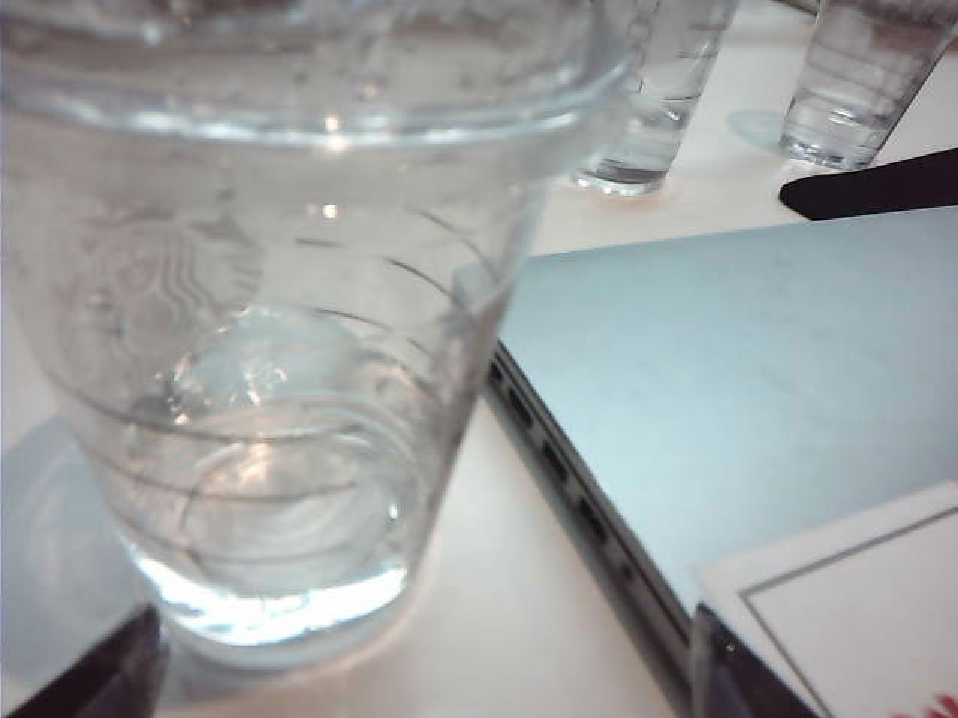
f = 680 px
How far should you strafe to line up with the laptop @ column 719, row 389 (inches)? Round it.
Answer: 3 inches right
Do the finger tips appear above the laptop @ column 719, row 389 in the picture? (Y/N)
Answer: N
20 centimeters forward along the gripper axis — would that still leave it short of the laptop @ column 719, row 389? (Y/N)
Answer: N
